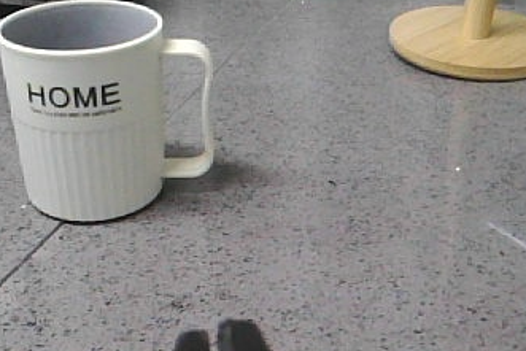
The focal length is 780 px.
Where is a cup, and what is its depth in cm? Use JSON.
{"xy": [80, 61], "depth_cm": 35.6}
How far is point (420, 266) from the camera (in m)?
0.37
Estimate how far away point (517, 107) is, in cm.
52.0
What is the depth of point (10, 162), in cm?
46.9
